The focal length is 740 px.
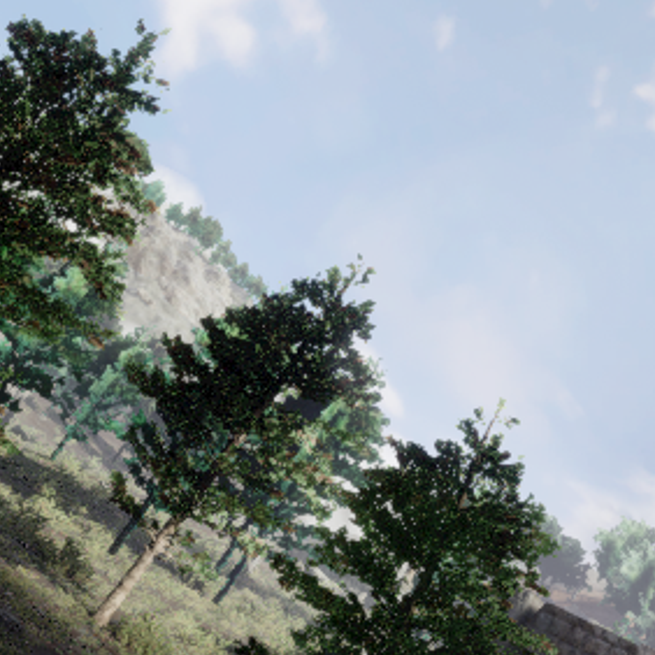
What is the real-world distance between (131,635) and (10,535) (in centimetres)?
570

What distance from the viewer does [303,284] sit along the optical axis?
73.7ft

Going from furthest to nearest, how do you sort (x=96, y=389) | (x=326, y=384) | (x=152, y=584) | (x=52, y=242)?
1. (x=96, y=389)
2. (x=152, y=584)
3. (x=326, y=384)
4. (x=52, y=242)

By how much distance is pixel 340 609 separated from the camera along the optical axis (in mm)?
11184

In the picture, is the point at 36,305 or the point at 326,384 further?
the point at 326,384

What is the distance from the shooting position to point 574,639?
812 inches

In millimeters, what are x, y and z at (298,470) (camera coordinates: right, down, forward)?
(-705, 3552, 20091)

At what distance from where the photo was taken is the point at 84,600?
2068 cm

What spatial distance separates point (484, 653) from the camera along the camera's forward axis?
11.5 m

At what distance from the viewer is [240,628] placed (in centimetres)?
2868

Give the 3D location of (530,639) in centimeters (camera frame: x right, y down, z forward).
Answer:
(284, 422, 1088)

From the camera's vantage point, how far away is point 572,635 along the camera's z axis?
68.0 feet

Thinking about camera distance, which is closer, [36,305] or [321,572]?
[36,305]

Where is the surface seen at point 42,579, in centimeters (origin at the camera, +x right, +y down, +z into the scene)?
(-735, 636, 2075)

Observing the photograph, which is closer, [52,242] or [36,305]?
[52,242]

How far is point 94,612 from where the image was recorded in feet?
67.3

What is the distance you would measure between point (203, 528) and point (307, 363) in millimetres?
31079

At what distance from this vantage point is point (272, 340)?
66.8ft

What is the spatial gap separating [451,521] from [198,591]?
22.4m

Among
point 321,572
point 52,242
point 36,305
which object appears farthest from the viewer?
point 321,572

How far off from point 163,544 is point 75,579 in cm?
351

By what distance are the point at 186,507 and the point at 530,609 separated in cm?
1010

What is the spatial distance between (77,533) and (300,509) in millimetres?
8728
